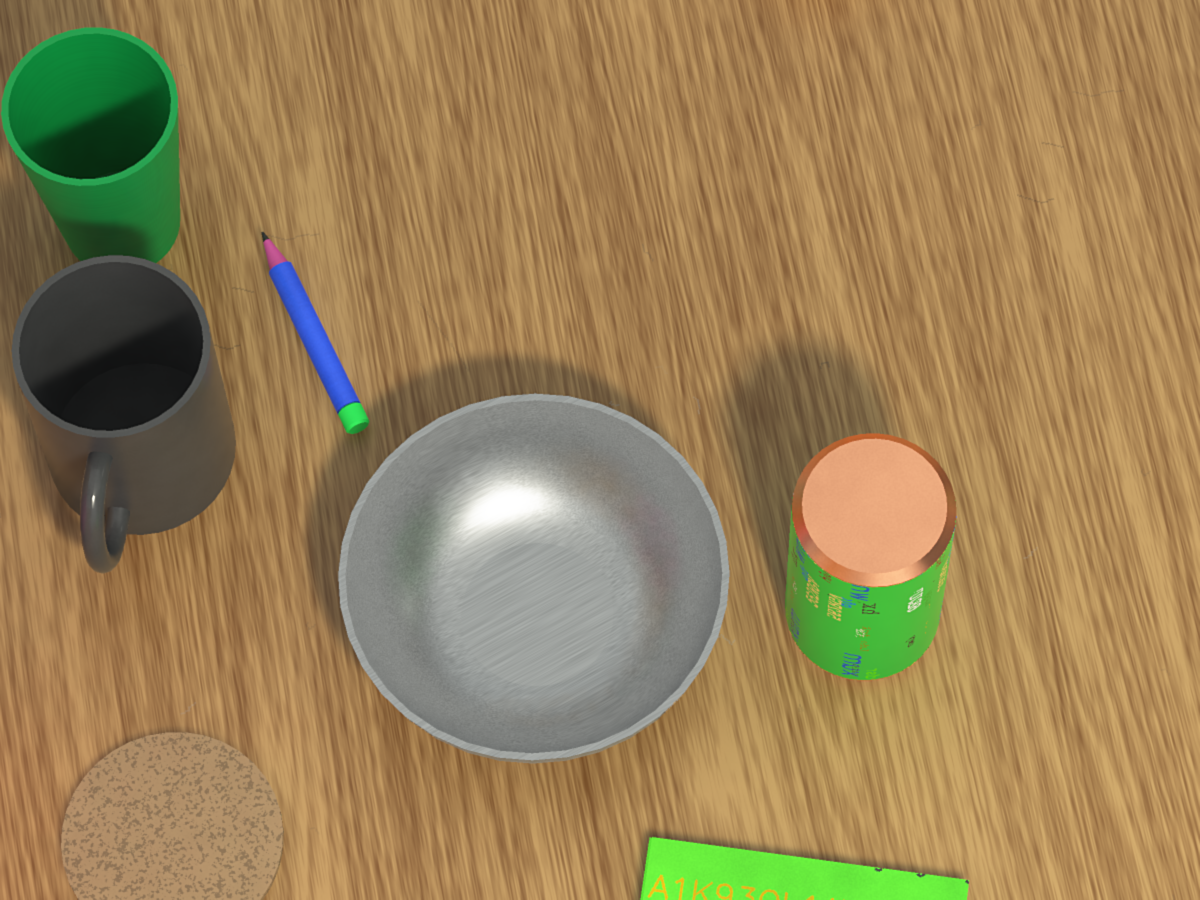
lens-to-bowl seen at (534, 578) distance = 1.83 metres.
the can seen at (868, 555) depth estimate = 1.71 metres.
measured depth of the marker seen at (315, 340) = 1.87 metres.
